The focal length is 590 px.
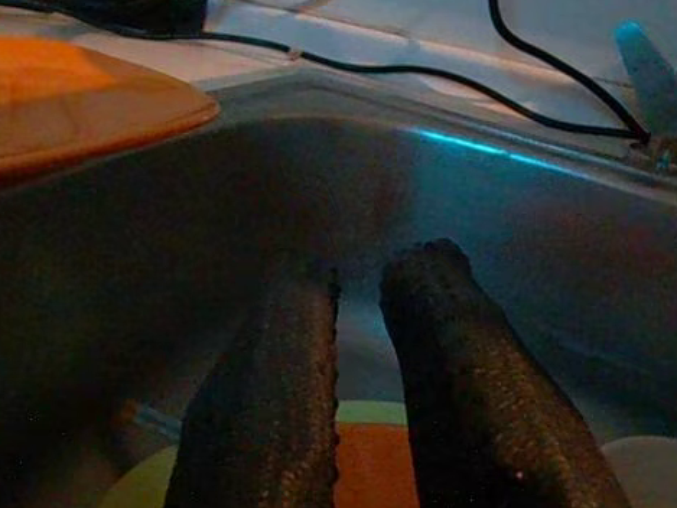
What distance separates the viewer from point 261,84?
1.312 ft

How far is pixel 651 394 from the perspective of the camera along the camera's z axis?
0.37 metres

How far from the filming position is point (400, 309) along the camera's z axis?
0.303 feet

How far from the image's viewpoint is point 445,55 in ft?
1.49

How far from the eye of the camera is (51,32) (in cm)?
45.6

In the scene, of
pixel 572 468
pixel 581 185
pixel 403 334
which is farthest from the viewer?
pixel 581 185

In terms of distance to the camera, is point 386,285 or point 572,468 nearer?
point 572,468

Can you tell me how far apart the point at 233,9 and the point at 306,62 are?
0.330 feet

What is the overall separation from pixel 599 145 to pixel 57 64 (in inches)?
13.65

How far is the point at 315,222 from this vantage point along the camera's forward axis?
40.1 cm

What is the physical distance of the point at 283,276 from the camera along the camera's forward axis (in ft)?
0.28

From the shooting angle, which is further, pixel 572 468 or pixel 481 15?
pixel 481 15

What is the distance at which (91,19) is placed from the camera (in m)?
0.50

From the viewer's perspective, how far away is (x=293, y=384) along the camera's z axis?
0.07 m

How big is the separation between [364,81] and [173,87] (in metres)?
0.17

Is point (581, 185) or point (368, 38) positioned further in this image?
point (368, 38)

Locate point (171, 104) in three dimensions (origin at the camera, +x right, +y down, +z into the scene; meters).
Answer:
(-0.089, -0.080, 0.302)

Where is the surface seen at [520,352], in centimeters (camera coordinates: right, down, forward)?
(2.2, 1.2, 7.1)

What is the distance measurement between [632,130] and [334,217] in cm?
21.4

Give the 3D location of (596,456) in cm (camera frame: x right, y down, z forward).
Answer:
(2.7, 2.1, 6.2)

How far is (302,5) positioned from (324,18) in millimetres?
24

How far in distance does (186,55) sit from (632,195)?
33.7 centimetres

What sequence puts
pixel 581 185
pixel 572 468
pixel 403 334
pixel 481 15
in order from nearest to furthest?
pixel 572 468, pixel 403 334, pixel 581 185, pixel 481 15
